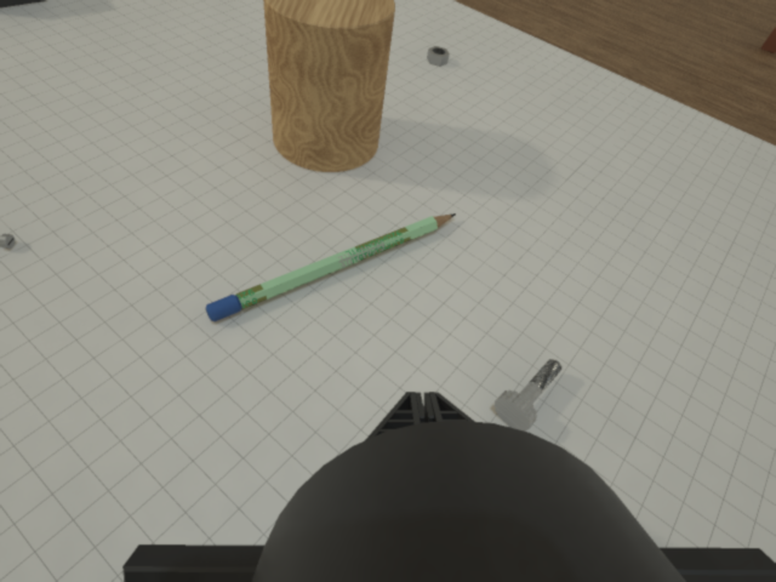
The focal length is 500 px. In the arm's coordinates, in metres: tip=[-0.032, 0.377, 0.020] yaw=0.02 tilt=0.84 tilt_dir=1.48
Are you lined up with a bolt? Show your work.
Bolt: pixel (520, 404)
Going straight down, the gripper lands at: (408, 447)
Error right in the image ≈ 0.036 m
Error up in the image ≈ 0.011 m
Image right, in the arm's axes = (cos(yaw), sin(yaw)) = (cos(0.02), sin(0.02)) = (1.000, 0.020)
Image up, in the arm's axes = (-sin(yaw), cos(yaw)) = (-0.020, 1.000)
Move = error right × image right + error up × image up = 0.036 × (1.000, 0.020) + 0.011 × (-0.020, 1.000) = (0.036, 0.012) m
Goal = tip + move = (-0.032, 0.377) + (0.036, 0.012) = (0.004, 0.389) m
Distance to move = √(0.036² + 0.012²) = 0.038 m
Lined up (within 0.02 m)? 0.038 ≥ 0.02, so no
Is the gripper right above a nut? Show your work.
Nut: pixel (438, 56)
Going straight down, the gripper lands at: (408, 447)
Error right in the image ≈ 0.024 m
Error up in the image ≈ 0.263 m
Image right, in the arm's axes = (cos(yaw), sin(yaw)) = (cos(0.02), sin(0.02)) = (1.000, 0.020)
Image up, in the arm's axes = (-sin(yaw), cos(yaw)) = (-0.020, 1.000)
Move = error right × image right + error up × image up = 0.024 × (1.000, 0.020) + 0.263 × (-0.020, 1.000) = (0.019, 0.263) m
Goal = tip + move = (-0.032, 0.377) + (0.019, 0.263) = (-0.013, 0.640) m
Distance to move = √(0.019² + 0.263²) = 0.264 m
Lined up (within 0.02 m)? 0.264 ≥ 0.02, so no
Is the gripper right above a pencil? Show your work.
Pencil: pixel (320, 268)
Going straight down, the gripper lands at: (408, 447)
Error right in the image ≈ -0.036 m
Error up in the image ≈ 0.071 m
Image right, in the arm's axes = (cos(yaw), sin(yaw)) = (cos(0.02), sin(0.02)) = (1.000, 0.020)
Image up, in the arm's axes = (-sin(yaw), cos(yaw)) = (-0.020, 1.000)
Move = error right × image right + error up × image up = -0.036 × (1.000, 0.020) + 0.071 × (-0.020, 1.000) = (-0.037, 0.070) m
Goal = tip + move = (-0.032, 0.377) + (-0.037, 0.070) = (-0.069, 0.447) m
Distance to move = √((-0.037)² + 0.070²) = 0.079 m
Lined up (within 0.02 m)? 0.079 ≥ 0.02, so no
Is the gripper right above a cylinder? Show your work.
Cylinder: pixel (327, 79)
Going straight down, the gripper lands at: (408, 447)
Error right in the image ≈ -0.039 m
Error up in the image ≈ 0.139 m
Image right, in the arm's axes = (cos(yaw), sin(yaw)) = (cos(0.02), sin(0.02)) = (1.000, 0.020)
Image up, in the arm's axes = (-sin(yaw), cos(yaw)) = (-0.020, 1.000)
Move = error right × image right + error up × image up = -0.039 × (1.000, 0.020) + 0.139 × (-0.020, 1.000) = (-0.042, 0.138) m
Goal = tip + move = (-0.032, 0.377) + (-0.042, 0.138) = (-0.074, 0.515) m
Distance to move = √((-0.042)² + 0.138²) = 0.144 m
Lined up (within 0.02 m)? 0.144 ≥ 0.02, so no
